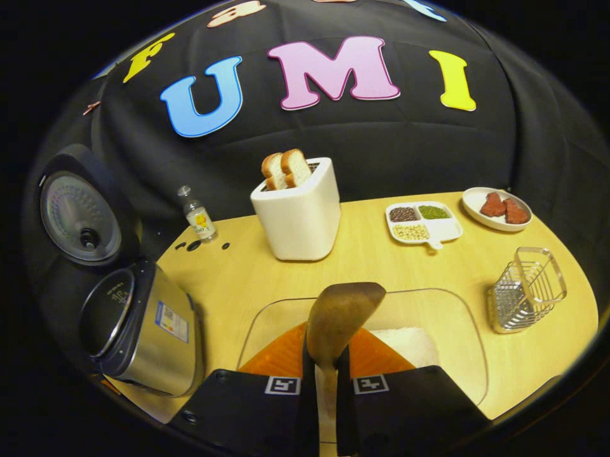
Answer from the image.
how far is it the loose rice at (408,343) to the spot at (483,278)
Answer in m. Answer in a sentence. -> The straight-line distance between the loose rice at (408,343) and the spot at (483,278) is 0.186 m.
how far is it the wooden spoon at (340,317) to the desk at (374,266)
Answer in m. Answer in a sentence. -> The straight-line distance between the wooden spoon at (340,317) and the desk at (374,266) is 0.284 m.
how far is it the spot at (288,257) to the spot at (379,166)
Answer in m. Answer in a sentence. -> The straight-line distance between the spot at (288,257) and the spot at (379,166) is 0.436 m.
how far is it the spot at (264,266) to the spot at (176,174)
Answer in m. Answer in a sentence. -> The straight-line distance between the spot at (264,266) and the spot at (176,174) is 0.523 m.
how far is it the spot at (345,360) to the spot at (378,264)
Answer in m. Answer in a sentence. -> The straight-line distance between the spot at (345,360) and the spot at (378,264) is 0.284 m.
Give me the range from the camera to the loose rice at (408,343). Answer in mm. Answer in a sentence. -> The depth of the loose rice at (408,343) is 185 mm.
